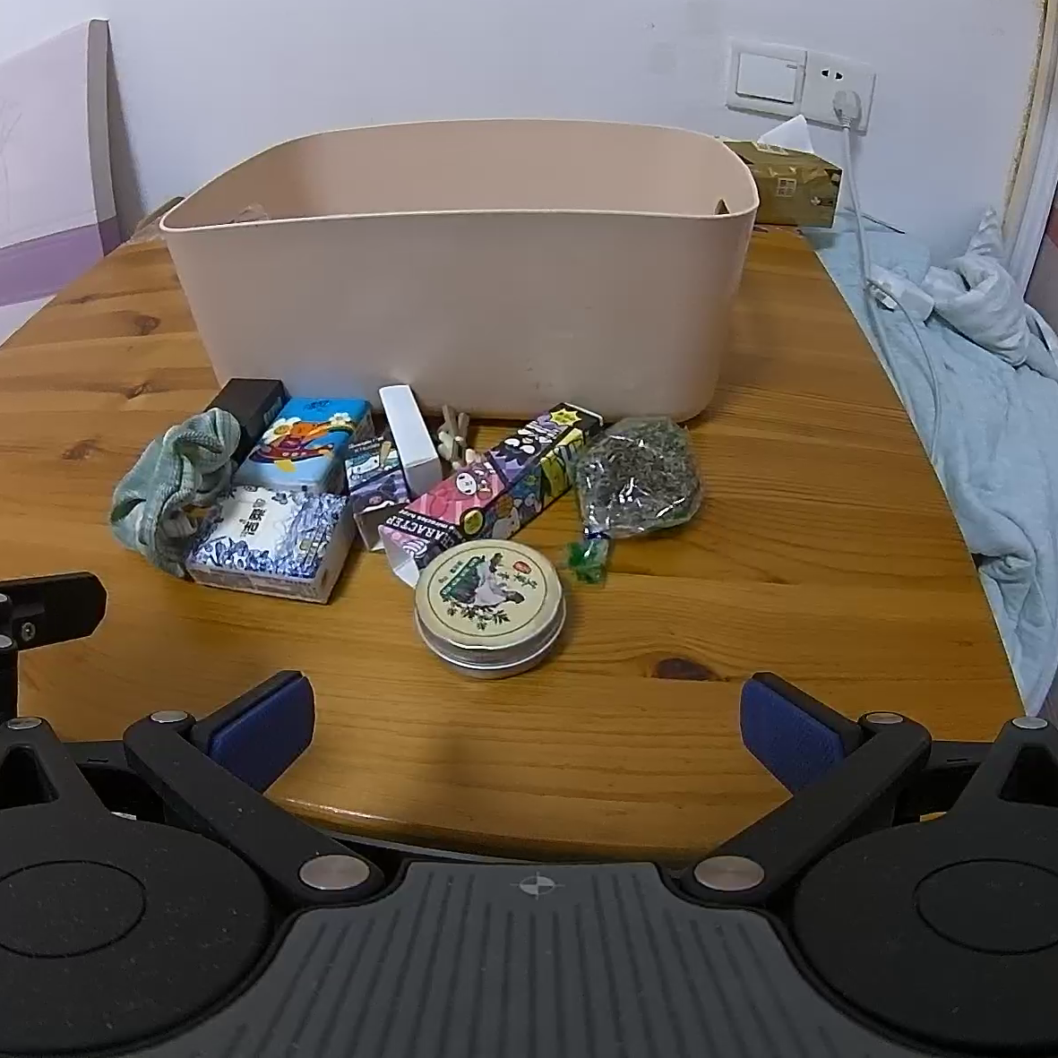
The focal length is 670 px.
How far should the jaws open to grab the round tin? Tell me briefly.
Something like 2.1 inches.
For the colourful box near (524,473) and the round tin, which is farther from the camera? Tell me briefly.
That's the colourful box.
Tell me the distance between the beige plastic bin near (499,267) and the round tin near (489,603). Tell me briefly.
About 5.4 inches, straight-line.
